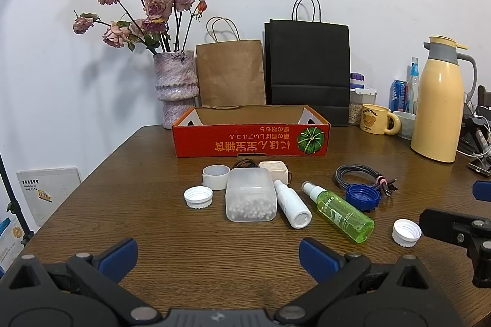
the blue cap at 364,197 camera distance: 33.9 centimeters.
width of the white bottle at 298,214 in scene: 2.8 centimeters.
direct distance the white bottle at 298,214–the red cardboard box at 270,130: 25.0 centimeters.
